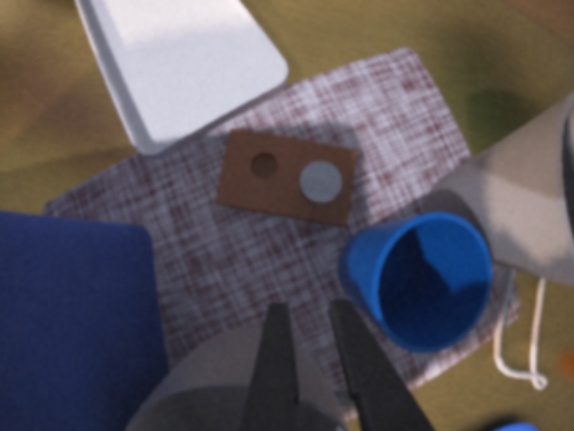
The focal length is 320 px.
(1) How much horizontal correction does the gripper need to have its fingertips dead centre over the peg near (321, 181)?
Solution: 5.5 cm
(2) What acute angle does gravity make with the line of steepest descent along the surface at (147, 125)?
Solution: 90 degrees
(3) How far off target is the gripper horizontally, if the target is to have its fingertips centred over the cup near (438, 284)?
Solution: 4.7 cm
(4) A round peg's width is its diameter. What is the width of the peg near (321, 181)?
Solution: 2.2 cm
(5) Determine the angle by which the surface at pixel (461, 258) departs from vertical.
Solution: 2 degrees
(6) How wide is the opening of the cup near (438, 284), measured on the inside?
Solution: 4.8 cm
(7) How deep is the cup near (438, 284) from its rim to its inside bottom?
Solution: 7.0 cm
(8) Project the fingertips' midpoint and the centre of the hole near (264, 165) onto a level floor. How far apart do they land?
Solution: 6.6 cm
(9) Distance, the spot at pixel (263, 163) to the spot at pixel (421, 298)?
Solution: 11.2 cm
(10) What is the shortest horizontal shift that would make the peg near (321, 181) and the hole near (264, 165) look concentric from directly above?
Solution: 3.1 cm
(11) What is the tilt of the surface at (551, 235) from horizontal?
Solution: 84 degrees
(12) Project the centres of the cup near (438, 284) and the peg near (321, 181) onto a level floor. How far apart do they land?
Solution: 5.8 cm
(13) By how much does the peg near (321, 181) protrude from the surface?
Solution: 0.9 cm
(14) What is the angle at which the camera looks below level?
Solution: 86 degrees
